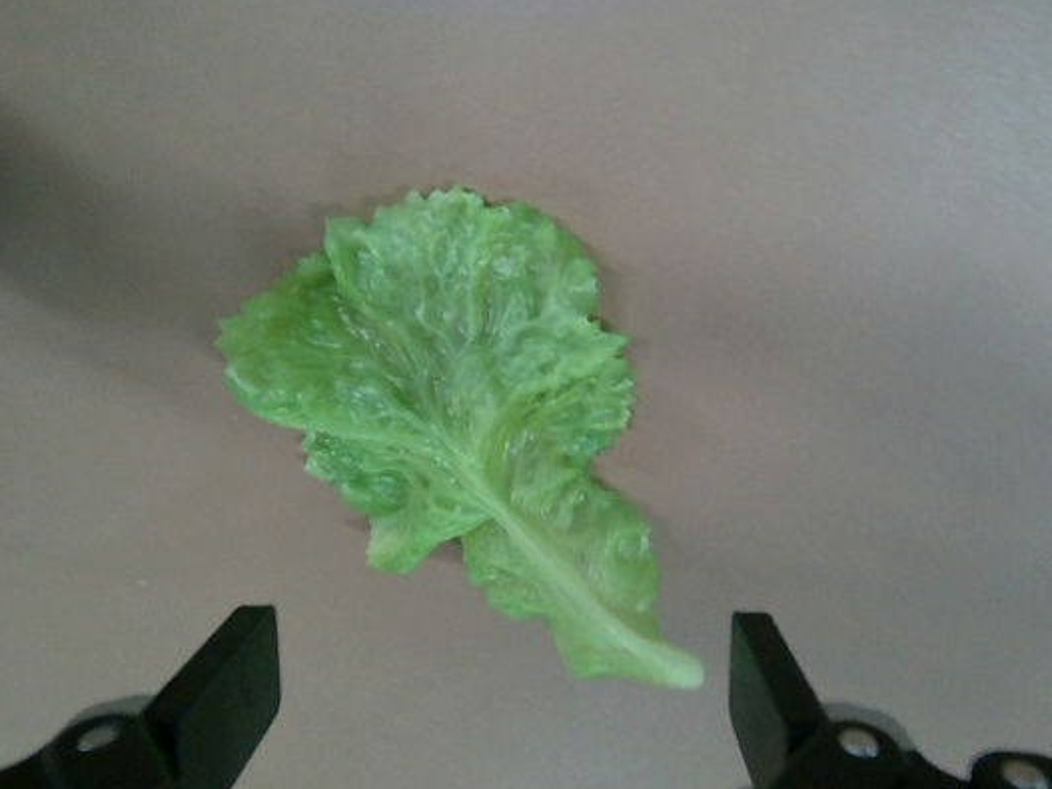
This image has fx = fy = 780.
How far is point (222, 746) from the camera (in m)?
0.125
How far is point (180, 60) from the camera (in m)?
0.212
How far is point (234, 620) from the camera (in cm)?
14.0
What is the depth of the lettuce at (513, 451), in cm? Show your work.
Real size ≈ 17.0 cm
Edges: (328, 222), (699, 682)
Size in pixels = √((699 − 328)² + (682 − 222)²) = 591 px
Depth = focal length × real size ÷ size in pixels = 780 × 17.0 ÷ 591 = 22.4 cm
